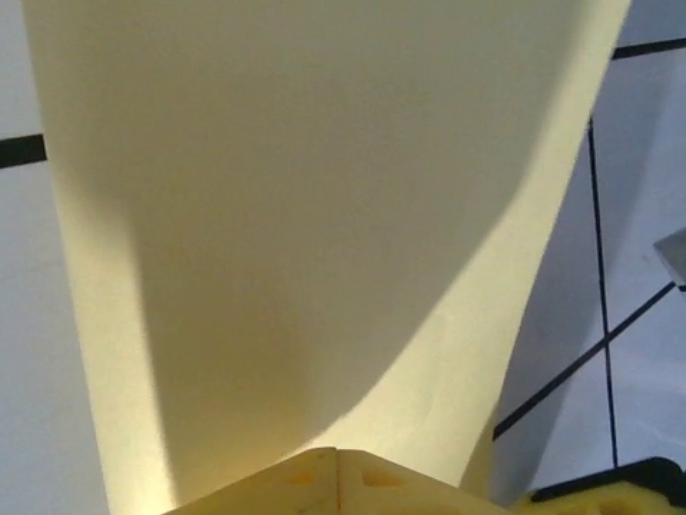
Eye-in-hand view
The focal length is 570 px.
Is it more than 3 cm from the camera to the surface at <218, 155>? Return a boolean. True
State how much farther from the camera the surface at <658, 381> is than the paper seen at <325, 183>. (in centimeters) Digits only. 17
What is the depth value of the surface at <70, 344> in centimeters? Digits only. 9
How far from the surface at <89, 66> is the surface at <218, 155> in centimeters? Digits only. 2
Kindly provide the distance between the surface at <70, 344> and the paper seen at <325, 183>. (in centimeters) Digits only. 5
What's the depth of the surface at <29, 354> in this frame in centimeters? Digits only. 8
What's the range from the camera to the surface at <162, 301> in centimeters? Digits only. 7
